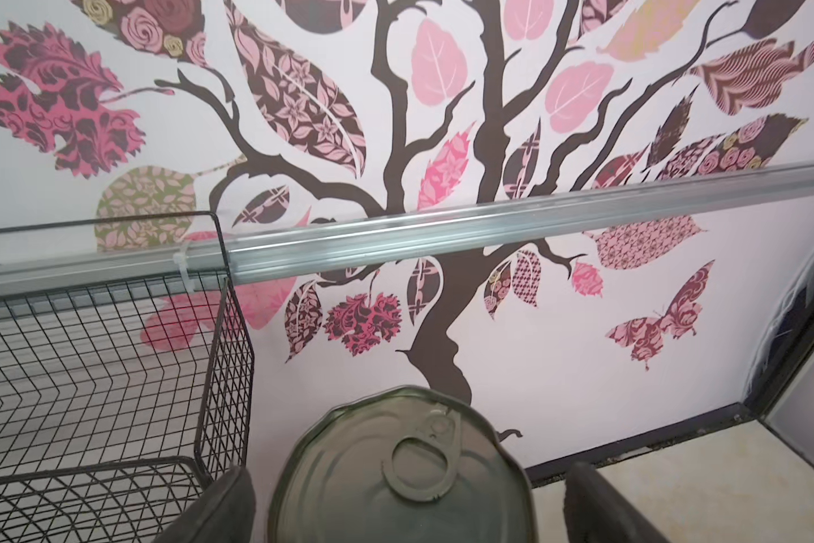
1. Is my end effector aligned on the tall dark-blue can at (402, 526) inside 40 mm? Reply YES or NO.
YES
